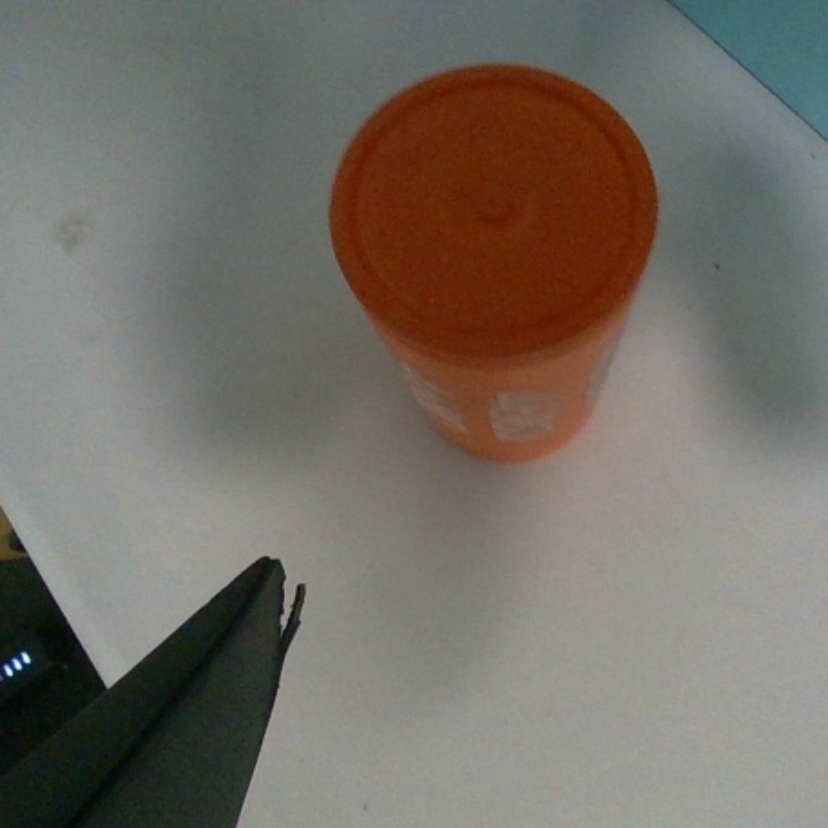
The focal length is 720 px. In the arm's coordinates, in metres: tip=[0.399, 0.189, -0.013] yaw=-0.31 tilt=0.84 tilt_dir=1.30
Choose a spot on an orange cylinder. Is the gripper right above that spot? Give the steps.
Orange cylinder: at (493, 203)
Going straight down, the gripper lands at: (530, 591)
Error right in the picture ≈ -0.008 m
Error up in the picture ≈ 0.048 m
Picture right, in the arm's axes = (cos(yaw), sin(yaw)) = (cos(-0.31), sin(-0.31)) = (0.952, -0.305)
Picture up, in the arm's axes = (-sin(yaw), cos(yaw)) = (0.305, 0.952)
Move = error right × picture right + error up × picture up = -0.008 × (0.952, -0.305) + 0.048 × (0.305, 0.952) = (0.007, 0.048) m
Goal = tip + move = (0.399, 0.189) + (0.007, 0.048) = (0.406, 0.237) m
Length of the move = √(0.007² + 0.048²) = 0.049 m
Lined up (within 0.02 m)? 0.049 ≥ 0.02, so no
